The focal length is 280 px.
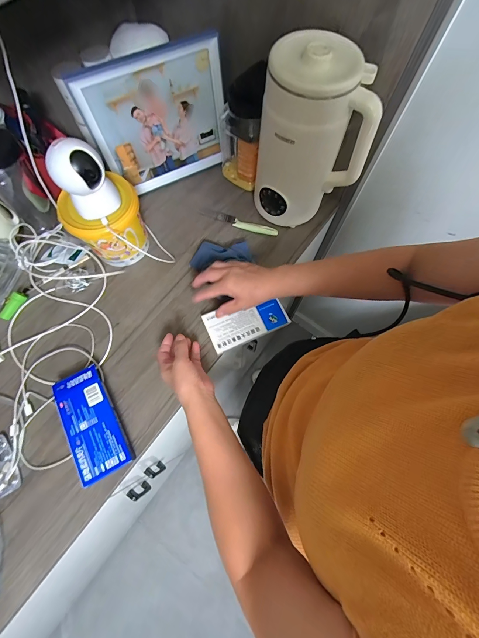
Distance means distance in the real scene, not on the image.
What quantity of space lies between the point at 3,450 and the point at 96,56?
30.36 inches

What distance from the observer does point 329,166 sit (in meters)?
0.50

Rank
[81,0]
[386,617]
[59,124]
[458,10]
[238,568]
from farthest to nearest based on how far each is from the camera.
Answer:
[59,124]
[81,0]
[458,10]
[238,568]
[386,617]

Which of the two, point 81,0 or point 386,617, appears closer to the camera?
point 386,617

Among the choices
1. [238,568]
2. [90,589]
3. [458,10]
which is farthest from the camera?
[90,589]

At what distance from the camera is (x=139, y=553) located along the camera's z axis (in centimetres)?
114.5

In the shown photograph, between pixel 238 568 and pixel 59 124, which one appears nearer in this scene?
pixel 238 568

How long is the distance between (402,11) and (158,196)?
0.49 m

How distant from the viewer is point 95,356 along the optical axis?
1.676ft

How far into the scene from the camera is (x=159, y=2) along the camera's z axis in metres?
0.54

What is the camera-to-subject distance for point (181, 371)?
0.40 m

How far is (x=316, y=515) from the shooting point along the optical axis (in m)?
0.22

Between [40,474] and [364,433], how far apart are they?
50.7 cm

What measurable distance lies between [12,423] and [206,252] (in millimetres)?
457

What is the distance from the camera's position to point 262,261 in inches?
24.47

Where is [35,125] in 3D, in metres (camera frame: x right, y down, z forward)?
(-0.354, -0.337, 0.482)

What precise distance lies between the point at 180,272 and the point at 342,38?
0.44 meters

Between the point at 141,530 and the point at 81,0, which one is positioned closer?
the point at 81,0

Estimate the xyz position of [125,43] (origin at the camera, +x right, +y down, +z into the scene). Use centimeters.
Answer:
(-22.1, -53.6, 54.0)

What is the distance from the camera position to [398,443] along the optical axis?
202 millimetres

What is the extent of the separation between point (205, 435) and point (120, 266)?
15.60 inches

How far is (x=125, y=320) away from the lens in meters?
0.54

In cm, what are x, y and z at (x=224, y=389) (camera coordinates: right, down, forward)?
(-7.6, 34.9, 137.3)
